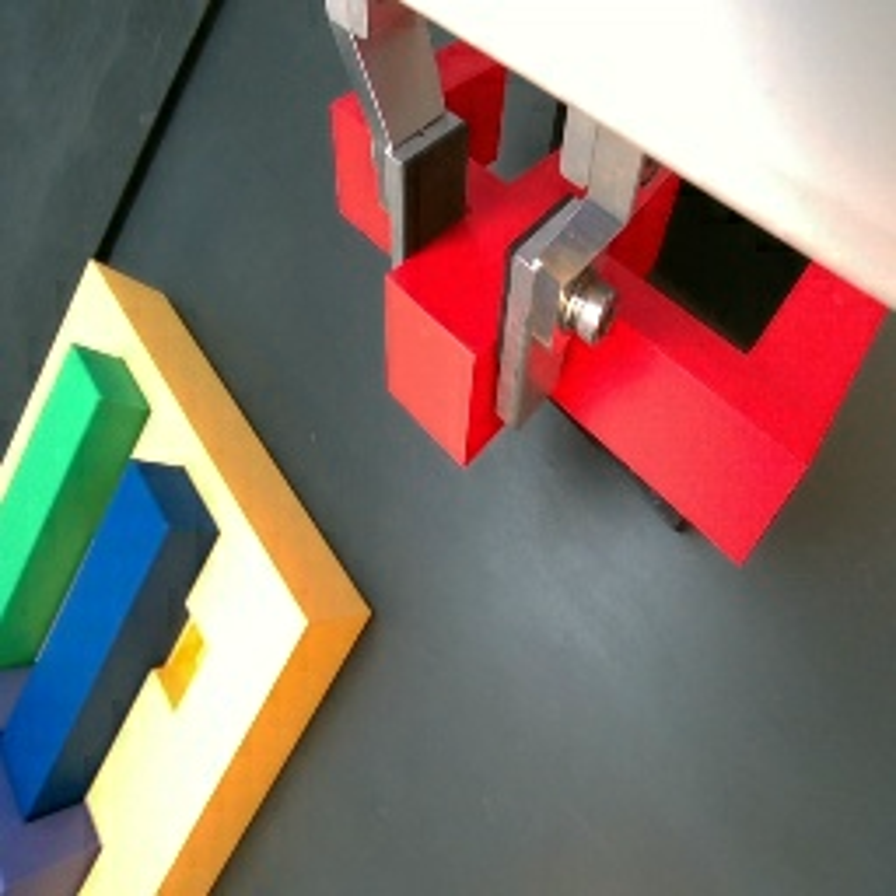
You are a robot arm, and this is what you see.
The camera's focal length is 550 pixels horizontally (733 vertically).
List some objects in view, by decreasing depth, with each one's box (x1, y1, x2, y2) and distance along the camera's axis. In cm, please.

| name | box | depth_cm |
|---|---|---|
| green block | [0, 346, 150, 668] | 26.8 |
| blue block | [4, 462, 217, 819] | 24.2 |
| yellow puzzle board | [0, 262, 371, 896] | 23.8 |

